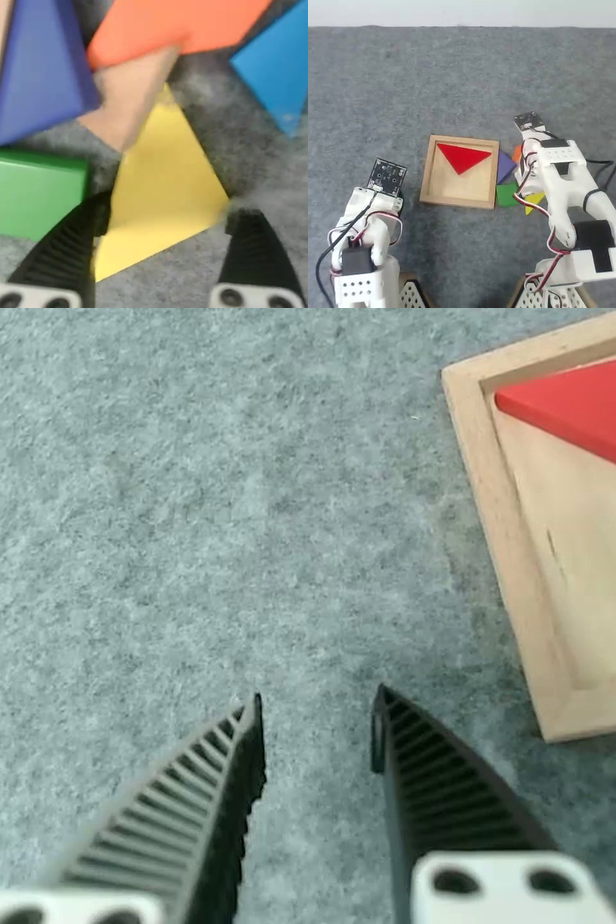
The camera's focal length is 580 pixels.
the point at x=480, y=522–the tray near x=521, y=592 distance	3 cm.
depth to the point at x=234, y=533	19 cm.
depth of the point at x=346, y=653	17 cm.
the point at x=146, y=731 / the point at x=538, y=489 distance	14 cm.
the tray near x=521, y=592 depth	15 cm.
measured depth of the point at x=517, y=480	16 cm.
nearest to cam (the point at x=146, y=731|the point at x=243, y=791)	The point at x=243, y=791.
